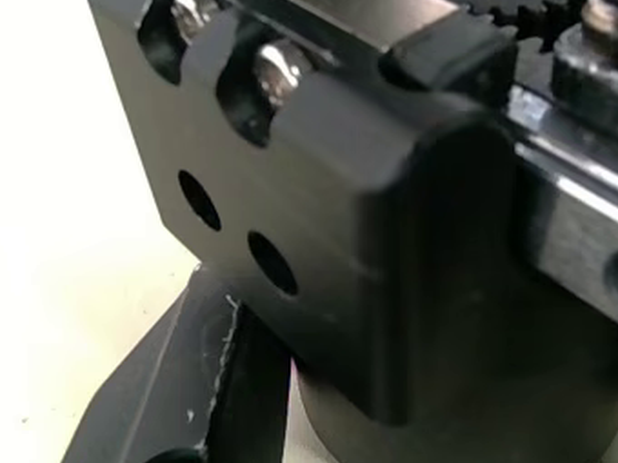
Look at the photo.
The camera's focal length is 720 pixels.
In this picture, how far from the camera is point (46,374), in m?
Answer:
0.108 m.
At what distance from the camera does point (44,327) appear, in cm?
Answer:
11.3 cm.
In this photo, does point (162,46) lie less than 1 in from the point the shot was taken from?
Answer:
No.
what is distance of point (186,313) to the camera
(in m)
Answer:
0.070 m.
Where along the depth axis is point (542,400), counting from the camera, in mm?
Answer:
67 mm.
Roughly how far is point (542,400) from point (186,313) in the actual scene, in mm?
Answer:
35 mm.
